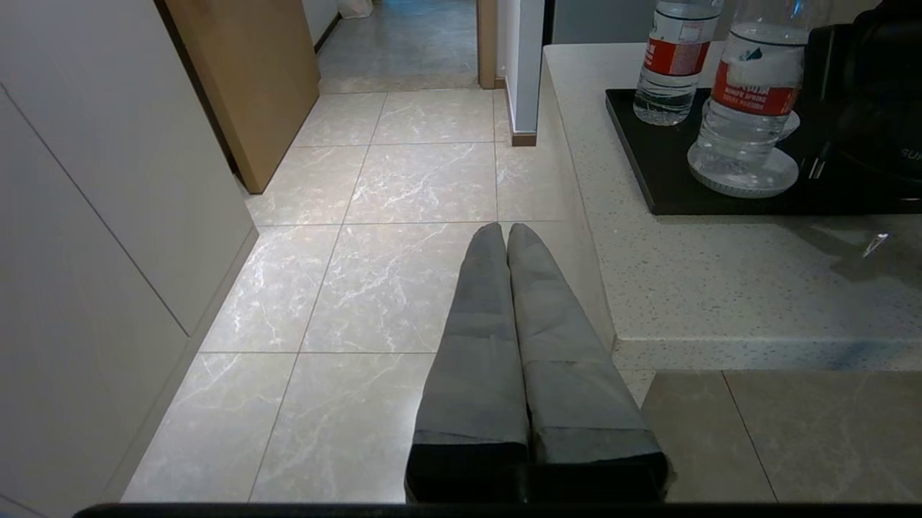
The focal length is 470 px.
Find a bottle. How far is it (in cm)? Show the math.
Position in the image: (673, 99)
Opposite edges: (646, 49), (702, 66)
Apparent size = sqrt((702 - 646)**2 + (66 - 49)**2) = 59 px
Physical size ~ 6.2 cm
Distance = focal length * physical size / apparent size = 470 * 6.2 / 59 = 49.4 cm
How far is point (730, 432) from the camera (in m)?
1.14
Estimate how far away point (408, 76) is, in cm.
304.1
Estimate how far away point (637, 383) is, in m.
0.38
